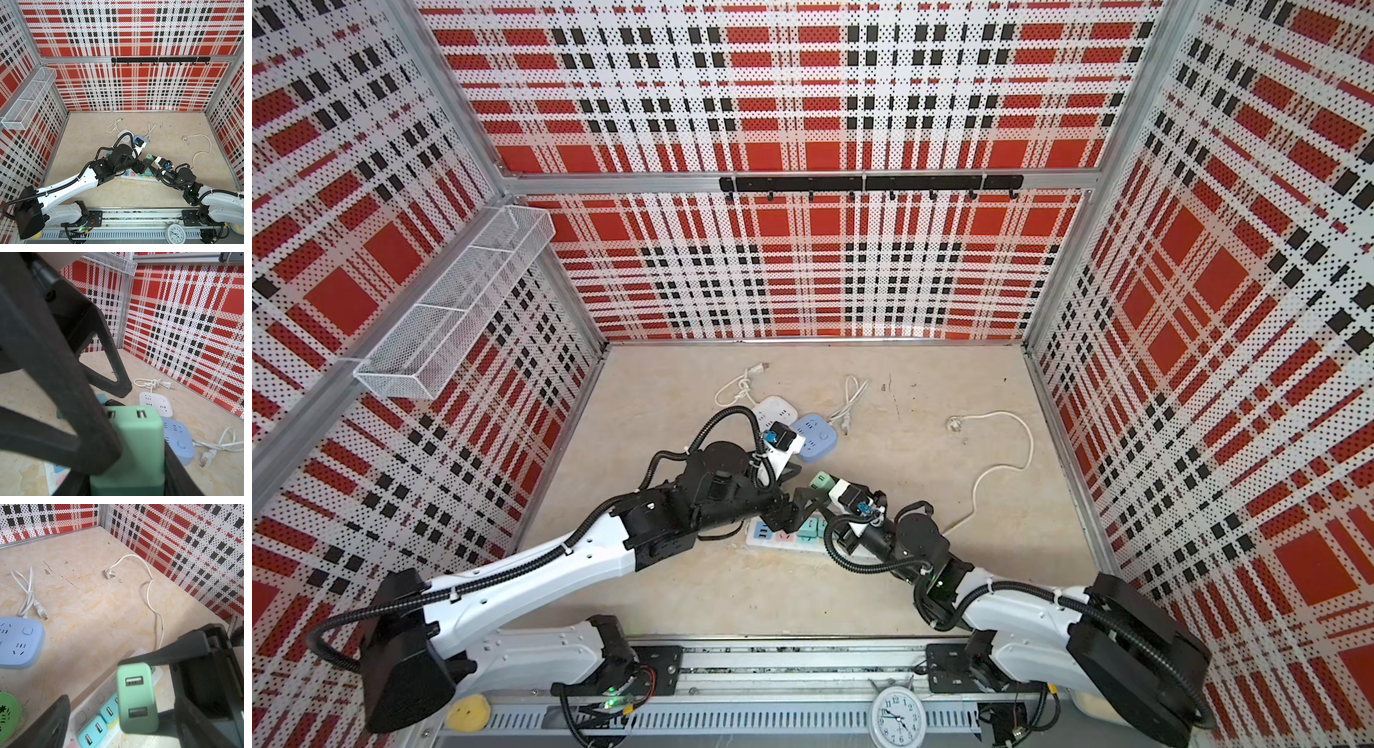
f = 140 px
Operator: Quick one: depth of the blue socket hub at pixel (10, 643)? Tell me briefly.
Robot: 267 mm, roughly.
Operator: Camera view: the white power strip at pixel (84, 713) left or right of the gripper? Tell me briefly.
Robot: Looks like left.
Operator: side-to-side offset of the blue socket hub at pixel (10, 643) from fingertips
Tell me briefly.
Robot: 216 mm to the left, roughly.
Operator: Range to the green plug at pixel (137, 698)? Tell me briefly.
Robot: Roughly 90 mm.
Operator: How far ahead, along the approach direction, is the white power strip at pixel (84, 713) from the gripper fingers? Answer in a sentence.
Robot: That'd be 89 mm.
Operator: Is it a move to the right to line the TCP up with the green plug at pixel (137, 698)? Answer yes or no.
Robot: yes
